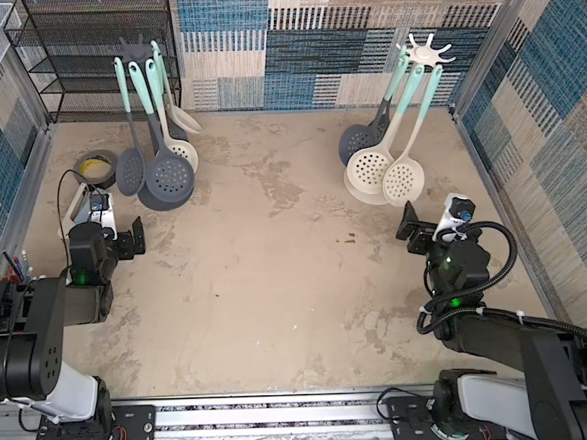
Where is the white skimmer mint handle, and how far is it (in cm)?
(185, 121), 106.5 cm
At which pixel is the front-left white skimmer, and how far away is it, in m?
(181, 153), 0.955 m
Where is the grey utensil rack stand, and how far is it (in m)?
(137, 52), 0.762 m
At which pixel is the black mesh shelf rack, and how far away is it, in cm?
(69, 40), 108.2 cm
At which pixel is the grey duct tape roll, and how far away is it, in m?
(104, 185), 1.069 m
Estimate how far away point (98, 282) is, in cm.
74.1
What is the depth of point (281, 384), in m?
0.798
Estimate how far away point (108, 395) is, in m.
0.687
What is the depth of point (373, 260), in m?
0.947
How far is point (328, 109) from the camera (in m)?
1.272
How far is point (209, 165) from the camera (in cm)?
112.3
